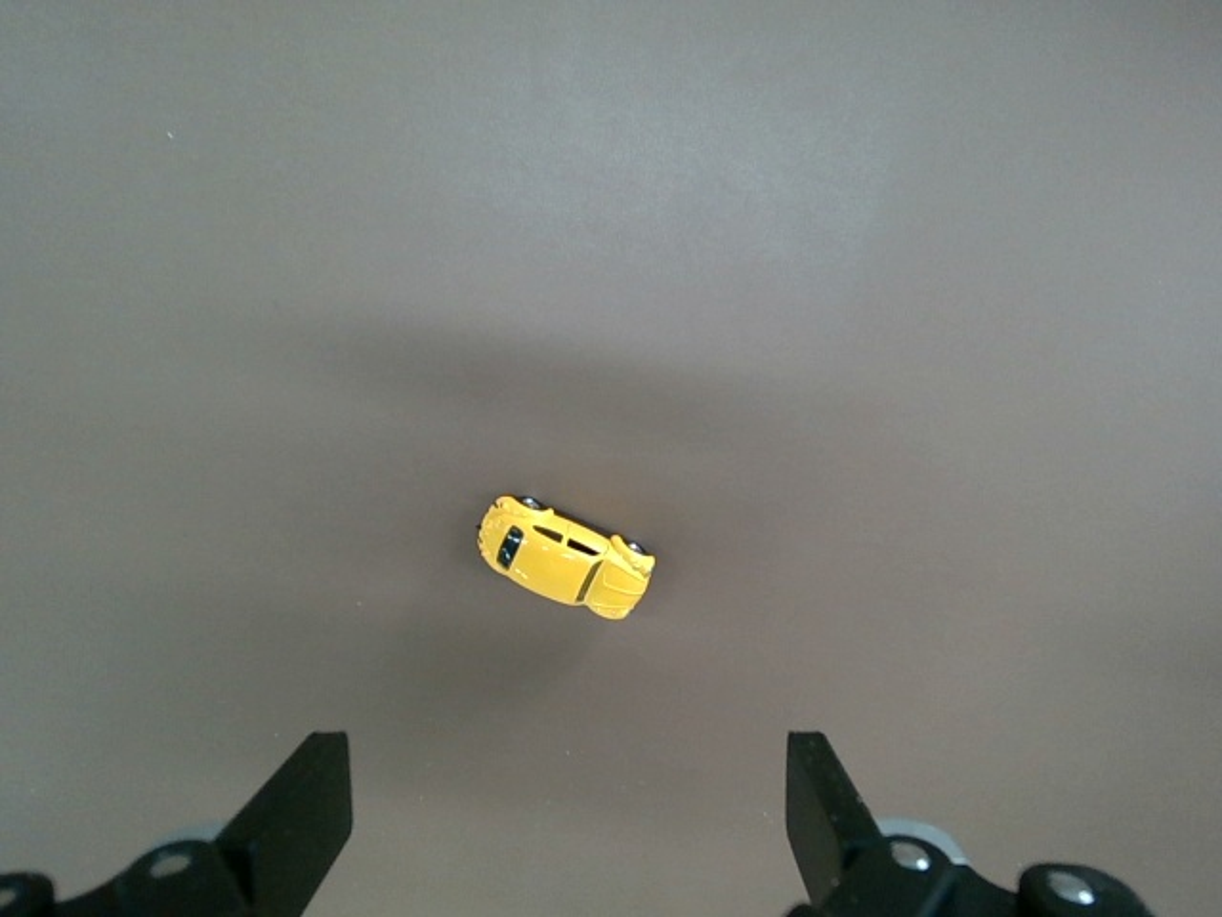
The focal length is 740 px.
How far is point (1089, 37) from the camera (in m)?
0.381
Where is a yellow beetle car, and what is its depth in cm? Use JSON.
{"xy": [548, 553], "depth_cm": 42.2}
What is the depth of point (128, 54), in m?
0.381
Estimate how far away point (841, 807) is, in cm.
11.8
